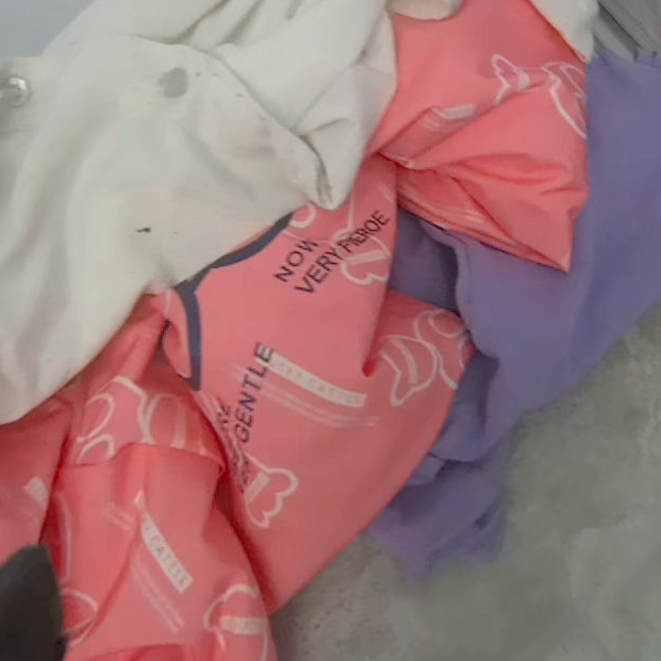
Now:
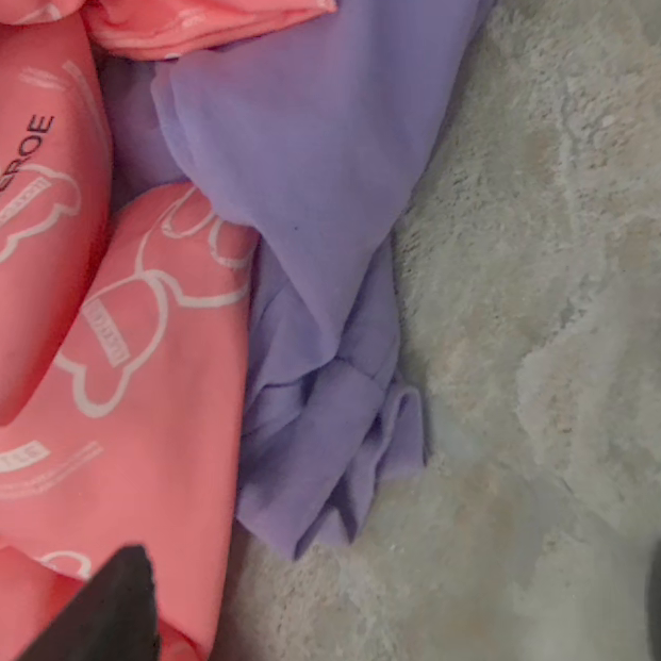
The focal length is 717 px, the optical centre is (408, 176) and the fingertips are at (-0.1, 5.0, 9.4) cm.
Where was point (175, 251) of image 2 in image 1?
[439, 340]
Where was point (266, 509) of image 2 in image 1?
[403, 527]
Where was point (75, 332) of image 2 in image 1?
[389, 349]
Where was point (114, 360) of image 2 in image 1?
[410, 378]
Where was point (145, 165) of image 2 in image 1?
[393, 275]
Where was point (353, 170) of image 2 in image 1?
[561, 364]
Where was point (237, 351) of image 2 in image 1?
[441, 421]
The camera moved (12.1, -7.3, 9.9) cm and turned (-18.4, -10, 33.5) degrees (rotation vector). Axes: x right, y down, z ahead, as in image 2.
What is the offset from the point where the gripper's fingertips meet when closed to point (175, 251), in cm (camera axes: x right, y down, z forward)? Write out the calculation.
Same point in image 1: (439, 340)
Lens distortion: small
With the camera's turn undone = (439, 340) rotated by (18.4, 10, -33.5) degrees = (580, 39)
Shift in x = 580 - 175 = 405 px
Pixels from centre = 580 - 408 = 172 px
Depth = (focal length · move right - pixels from centre · move ahead) / shift = (717 · 12.1 - 172 · 9.9) / 405 = (8675.7 - 1702.8) / 405 = 6972.9 / 405 = 17.2 cm
Right of the camera = (x - centre x) · depth / focal length = (175 - 408) · 17.2 / 717 = -5.6 cm
Down from the camera = (y - centre y) · depth / focal length = (251 - 176) · 17.2 / 717 = 1.8 cm
From the fingertips = (right, down, depth) - fingertips = (-5.6, 1.8, 17.2) - (-0.1, 5.0, 9.4) = (-5.5, -3.2, 7.8) cm
Would the fingertips close on that exact spot? no
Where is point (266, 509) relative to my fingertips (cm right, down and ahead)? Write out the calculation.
Same point in image 1: (403, 527)
Lens distortion: small
With the camera's turn undone = (403, 527) rotated by (18.4, 10, -33.5) degrees = (640, 205)
Shift in x = 640 - 266 = 374 px
Pixels from centre = 640 - 408 = 232 px
Depth = (focal length · move right - pixels from centre · move ahead) / shift = (717 · 12.1 - 232 · 9.9) / 374 = (8675.7 - 2296.8) / 374 = 6378.9 / 374 = 17.1 cm
Right of the camera ≈ -3.4 cm
Down from the camera ≈ 7.4 cm
From the fingertips = (right, down, depth) - fingertips = (-3.4, 7.4, 17.1) - (-0.1, 5.0, 9.4) = (-3.3, 2.4, 7.7) cm
Would the fingertips close on that exact spot? no
